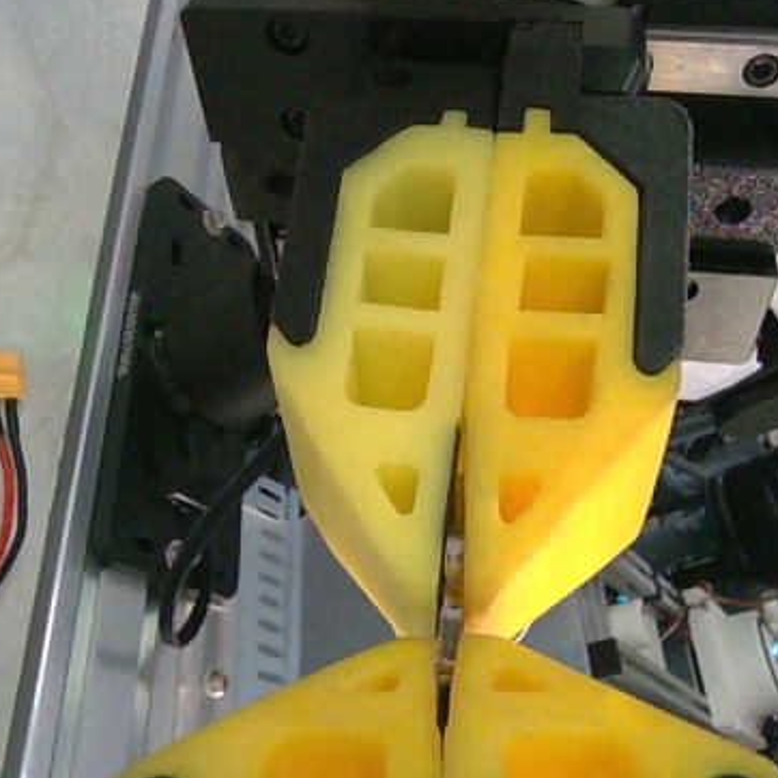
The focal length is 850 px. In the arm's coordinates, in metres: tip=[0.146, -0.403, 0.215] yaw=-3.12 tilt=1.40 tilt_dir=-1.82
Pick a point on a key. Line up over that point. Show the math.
Key: pixel (448, 598)
Spot straight below the gripper: left of the image
Offset right in the image ~ -0.005 m (as if seen from straight overhead; perspective puts the point's pixel right of the landing spot)
Offset up in the image ~ 0.007 m
Image right, in the arm's axes = (cos(yaw), sin(yaw)) = (cos(-3.12), sin(-3.12)) = (-1.000, -0.022)
Image up, in the arm's axes = (-sin(yaw), cos(yaw)) = (0.022, -1.000)
Move = offset right * image right + offset up * image up = -0.005 * (-1.000, -0.022) + 0.007 * (0.022, -1.000) = (0.005, -0.007) m
Goal = tip + move = (0.146, -0.403) + (0.005, -0.007) = (0.151, -0.410) m
Distance to move = sqrt(0.005**2 + (-0.007)**2) = 0.009 m
Already lined up (within 0.02 m)? 0.009 < 0.02, so yes
